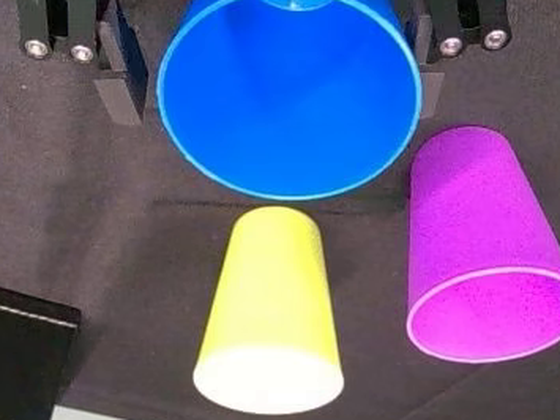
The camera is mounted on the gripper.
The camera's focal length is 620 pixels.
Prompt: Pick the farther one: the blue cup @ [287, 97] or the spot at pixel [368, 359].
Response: spot at pixel [368, 359]

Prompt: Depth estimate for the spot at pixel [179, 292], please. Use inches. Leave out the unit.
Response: 14.1

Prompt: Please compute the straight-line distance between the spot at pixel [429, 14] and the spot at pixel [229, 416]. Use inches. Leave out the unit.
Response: 15.7

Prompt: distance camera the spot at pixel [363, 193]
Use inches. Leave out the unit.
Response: 11.5

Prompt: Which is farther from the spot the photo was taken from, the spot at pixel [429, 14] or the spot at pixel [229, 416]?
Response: spot at pixel [229, 416]

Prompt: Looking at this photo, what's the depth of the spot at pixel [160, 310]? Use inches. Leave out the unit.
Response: 14.7

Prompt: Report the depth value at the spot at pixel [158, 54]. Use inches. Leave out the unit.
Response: 9.5

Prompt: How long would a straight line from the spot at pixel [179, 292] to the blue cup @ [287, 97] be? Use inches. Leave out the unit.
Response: 7.5

